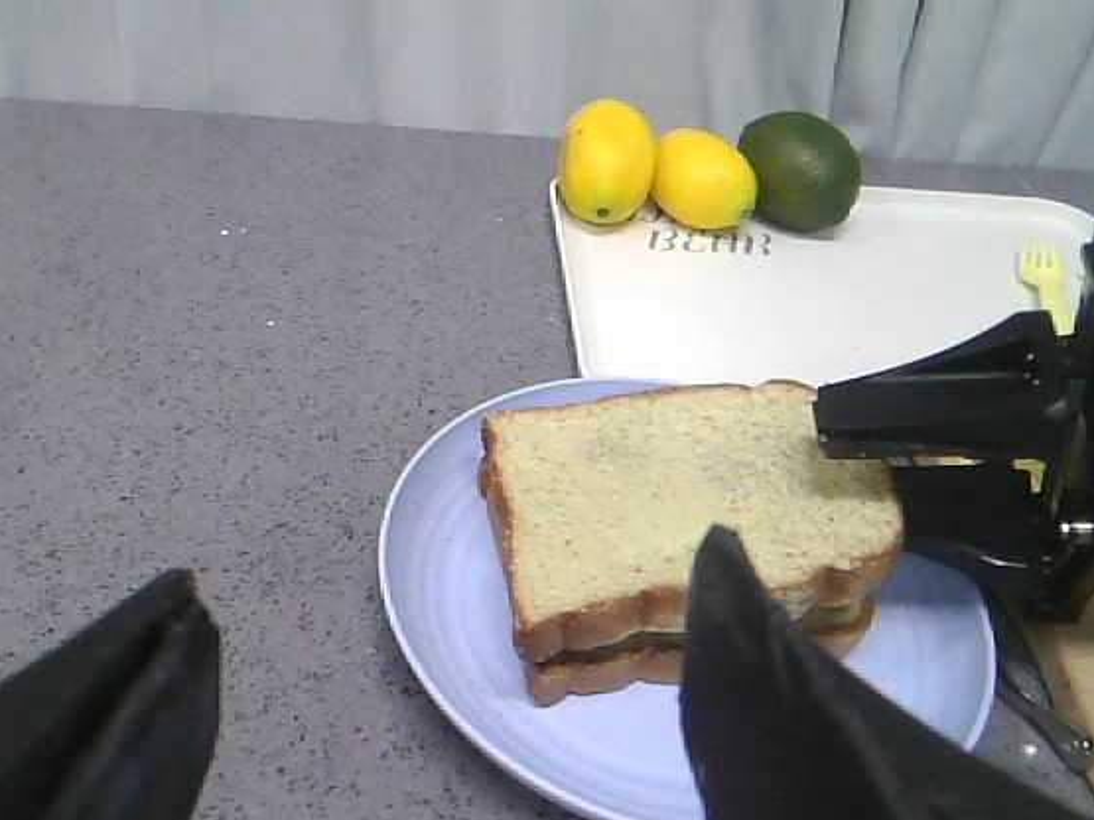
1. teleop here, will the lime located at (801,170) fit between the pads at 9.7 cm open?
Yes.
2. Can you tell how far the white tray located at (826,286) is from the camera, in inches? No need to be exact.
That's 23 in.
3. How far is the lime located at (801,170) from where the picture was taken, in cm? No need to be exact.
Around 60 cm.
